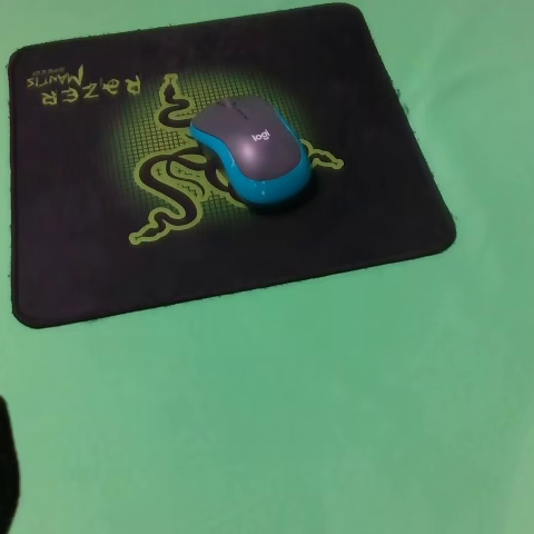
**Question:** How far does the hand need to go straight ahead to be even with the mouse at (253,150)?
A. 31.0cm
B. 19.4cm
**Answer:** A.

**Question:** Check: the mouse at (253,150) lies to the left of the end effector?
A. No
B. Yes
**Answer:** B.

